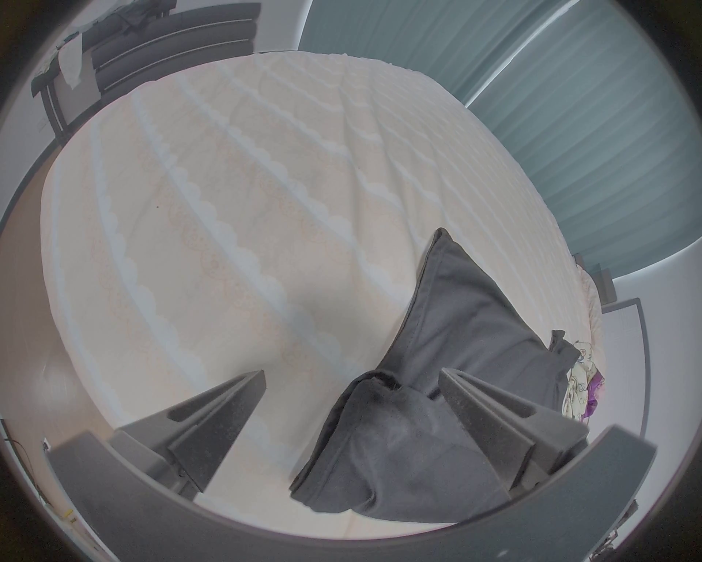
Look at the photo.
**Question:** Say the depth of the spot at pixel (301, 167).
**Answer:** about 17.0 cm

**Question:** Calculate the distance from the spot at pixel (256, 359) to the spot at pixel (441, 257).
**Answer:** about 19.5 cm

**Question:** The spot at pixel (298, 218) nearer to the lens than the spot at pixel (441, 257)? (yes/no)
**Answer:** yes

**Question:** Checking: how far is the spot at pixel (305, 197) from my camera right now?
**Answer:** about 16.1 cm

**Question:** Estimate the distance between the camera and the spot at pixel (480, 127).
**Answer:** about 59.6 cm

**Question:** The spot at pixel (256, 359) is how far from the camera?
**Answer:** about 11.4 cm

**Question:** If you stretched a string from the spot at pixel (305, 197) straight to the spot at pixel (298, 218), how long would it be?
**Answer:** about 2.4 cm

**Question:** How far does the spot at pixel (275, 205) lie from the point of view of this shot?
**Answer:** about 14.9 cm

